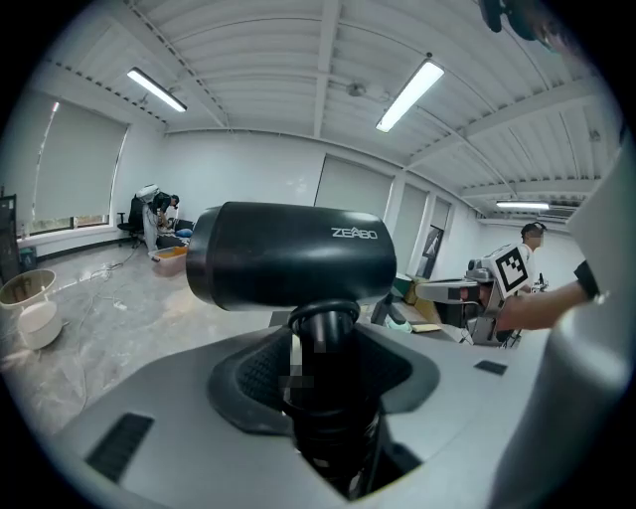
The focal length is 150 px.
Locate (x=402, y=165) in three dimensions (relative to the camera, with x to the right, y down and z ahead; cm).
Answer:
(167.5, -174.1, 247.7)

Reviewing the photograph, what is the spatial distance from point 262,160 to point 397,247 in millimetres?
3318

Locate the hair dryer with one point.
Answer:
(288, 254)

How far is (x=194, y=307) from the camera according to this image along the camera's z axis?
126.5 cm

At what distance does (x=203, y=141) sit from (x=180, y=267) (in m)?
2.680

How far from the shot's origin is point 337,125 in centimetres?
209.5

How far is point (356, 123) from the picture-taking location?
1.926 m

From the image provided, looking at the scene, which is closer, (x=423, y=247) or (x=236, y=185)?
(x=236, y=185)

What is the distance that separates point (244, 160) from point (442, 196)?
444.7 centimetres

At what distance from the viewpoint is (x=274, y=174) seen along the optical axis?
2.586 meters

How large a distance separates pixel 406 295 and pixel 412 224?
160.2cm

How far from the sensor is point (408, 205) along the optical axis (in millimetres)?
2944

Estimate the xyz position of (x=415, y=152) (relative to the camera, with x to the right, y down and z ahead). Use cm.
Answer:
(180.7, -187.0, 216.6)

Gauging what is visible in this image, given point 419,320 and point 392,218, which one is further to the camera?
point 392,218

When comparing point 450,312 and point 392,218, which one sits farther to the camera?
point 392,218

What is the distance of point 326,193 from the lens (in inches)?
111.27

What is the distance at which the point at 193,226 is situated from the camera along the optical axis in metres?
2.533

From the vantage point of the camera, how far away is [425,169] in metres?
2.474
